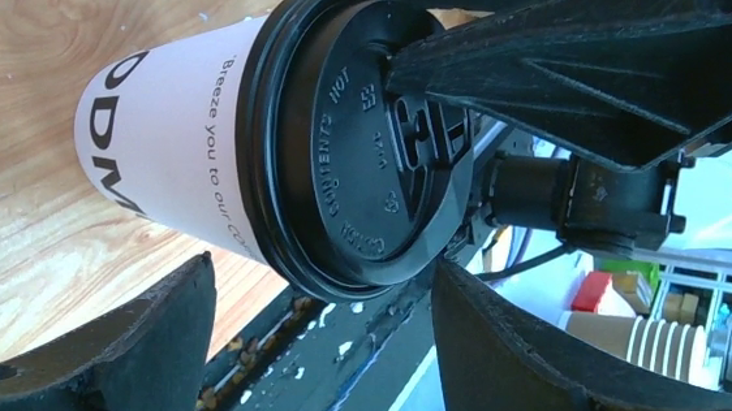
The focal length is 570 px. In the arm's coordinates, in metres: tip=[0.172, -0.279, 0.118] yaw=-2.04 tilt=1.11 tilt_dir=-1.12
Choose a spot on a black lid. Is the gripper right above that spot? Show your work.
Black lid: pixel (353, 168)
Spot straight below the gripper: (322, 268)
Gap right in the image ≈ 0.002 m
Gap up in the image ≈ 0.027 m
Image right, in the arm's axes = (cos(yaw), sin(yaw)) = (cos(-2.04), sin(-2.04)) = (-0.452, -0.892)
Image up, in the arm's axes = (-sin(yaw), cos(yaw)) = (0.892, -0.452)
Move = gap right * image right + gap up * image up = 0.002 * (-0.452, -0.892) + 0.027 * (0.892, -0.452) = (0.023, -0.014) m
Goal = tip + move = (0.172, -0.279) + (0.023, -0.014) = (0.195, -0.293) m
Length of the move = sqrt(0.023^2 + (-0.014)^2) = 0.027 m
Lined up (within 0.02 m)? 0.027 >= 0.02, so no
